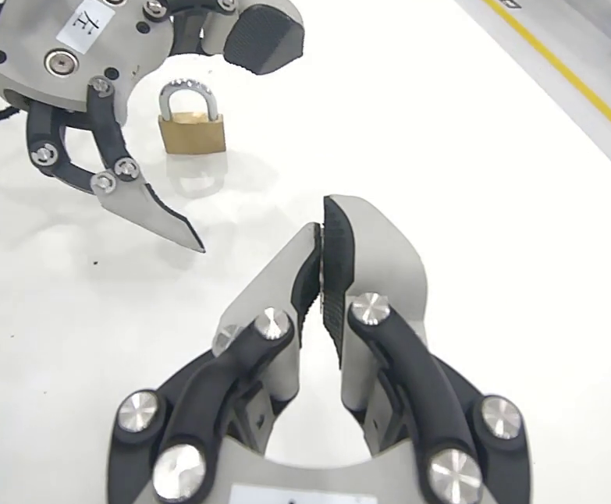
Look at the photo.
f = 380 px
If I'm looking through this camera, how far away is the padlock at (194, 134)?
about 265 mm

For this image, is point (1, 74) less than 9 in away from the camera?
yes

